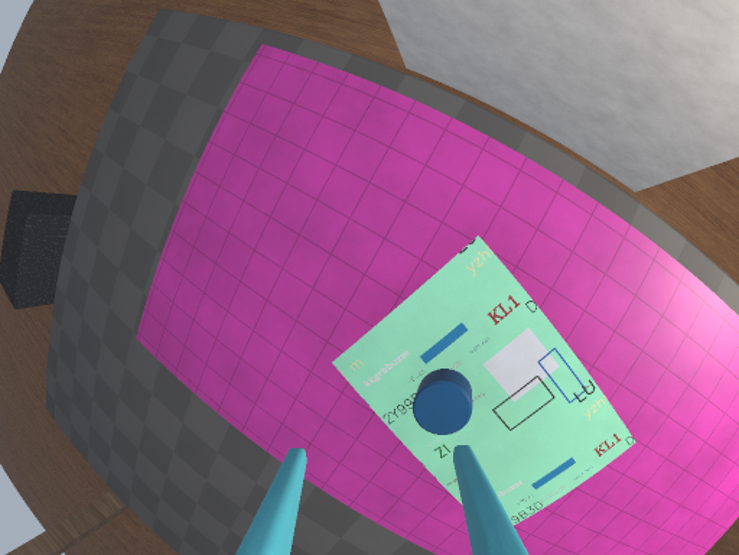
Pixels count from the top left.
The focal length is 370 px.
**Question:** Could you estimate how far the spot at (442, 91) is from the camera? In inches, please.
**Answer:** 9.7 inches.

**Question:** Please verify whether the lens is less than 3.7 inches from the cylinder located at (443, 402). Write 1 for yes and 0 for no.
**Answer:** 0

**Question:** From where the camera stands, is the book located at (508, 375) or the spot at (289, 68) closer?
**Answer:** The book located at (508, 375) is closest.

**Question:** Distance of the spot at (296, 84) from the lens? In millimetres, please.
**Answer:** It's 272 millimetres away.

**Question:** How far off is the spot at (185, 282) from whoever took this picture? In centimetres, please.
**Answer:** Roughly 31.3 centimetres.

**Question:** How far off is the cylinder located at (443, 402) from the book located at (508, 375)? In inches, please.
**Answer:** ~1.9 inches

